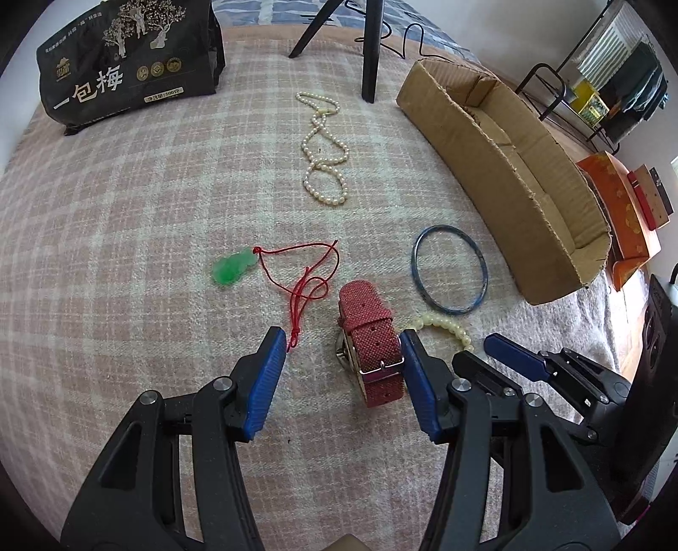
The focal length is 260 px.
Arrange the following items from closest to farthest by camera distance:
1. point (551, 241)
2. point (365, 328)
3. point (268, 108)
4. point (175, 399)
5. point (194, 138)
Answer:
point (175, 399), point (365, 328), point (551, 241), point (194, 138), point (268, 108)

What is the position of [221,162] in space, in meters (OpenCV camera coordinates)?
(-0.092, -0.081, 0.176)

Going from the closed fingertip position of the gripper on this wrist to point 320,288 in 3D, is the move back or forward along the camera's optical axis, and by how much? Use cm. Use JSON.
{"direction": "forward", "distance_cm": 2.9}

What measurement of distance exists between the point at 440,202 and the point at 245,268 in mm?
159

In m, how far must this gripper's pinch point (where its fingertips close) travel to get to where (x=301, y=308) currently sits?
0.034

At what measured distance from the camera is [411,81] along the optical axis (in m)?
0.204

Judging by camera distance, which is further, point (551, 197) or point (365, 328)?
point (551, 197)

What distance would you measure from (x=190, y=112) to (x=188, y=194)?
10.6cm

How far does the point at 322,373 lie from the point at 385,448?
0.065 meters

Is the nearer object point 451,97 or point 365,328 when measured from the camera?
point 365,328

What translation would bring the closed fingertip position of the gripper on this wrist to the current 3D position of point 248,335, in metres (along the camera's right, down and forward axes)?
(-0.053, 0.004, 0.010)

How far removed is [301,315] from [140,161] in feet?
0.626

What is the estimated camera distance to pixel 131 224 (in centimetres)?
14.5

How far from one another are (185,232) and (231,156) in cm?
7.2

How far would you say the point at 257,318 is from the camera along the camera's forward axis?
14.5 centimetres

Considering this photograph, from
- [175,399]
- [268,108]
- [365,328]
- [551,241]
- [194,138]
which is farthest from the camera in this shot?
[268,108]

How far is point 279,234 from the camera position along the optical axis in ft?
0.543

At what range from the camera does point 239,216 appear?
0.538 feet

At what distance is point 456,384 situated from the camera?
7.6 centimetres

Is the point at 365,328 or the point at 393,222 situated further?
the point at 393,222

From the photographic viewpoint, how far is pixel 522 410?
0.061 m

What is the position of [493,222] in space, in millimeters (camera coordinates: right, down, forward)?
(132, -39, 196)

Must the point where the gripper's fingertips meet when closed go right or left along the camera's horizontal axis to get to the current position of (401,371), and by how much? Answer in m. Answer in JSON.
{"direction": "right", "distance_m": 0.028}

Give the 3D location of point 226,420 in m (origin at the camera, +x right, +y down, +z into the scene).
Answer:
(-0.035, 0.047, 0.065)

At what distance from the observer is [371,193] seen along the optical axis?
19.2 cm

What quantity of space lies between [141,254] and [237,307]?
81mm

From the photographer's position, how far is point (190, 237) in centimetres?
15.2
